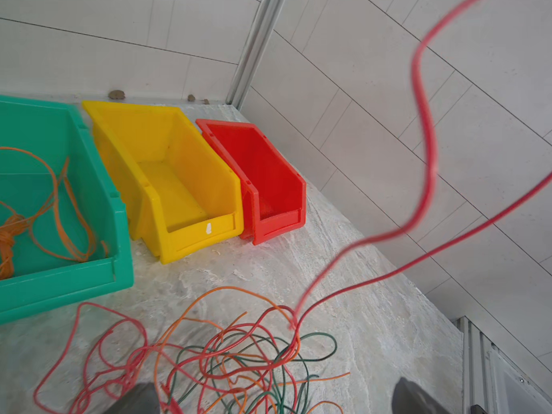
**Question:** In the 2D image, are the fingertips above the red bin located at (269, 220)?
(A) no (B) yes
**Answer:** A

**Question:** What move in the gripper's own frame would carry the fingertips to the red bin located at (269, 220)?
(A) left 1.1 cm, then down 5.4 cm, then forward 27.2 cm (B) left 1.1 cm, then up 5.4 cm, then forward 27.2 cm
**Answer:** A

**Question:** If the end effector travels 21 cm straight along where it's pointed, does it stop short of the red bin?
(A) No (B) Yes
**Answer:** B

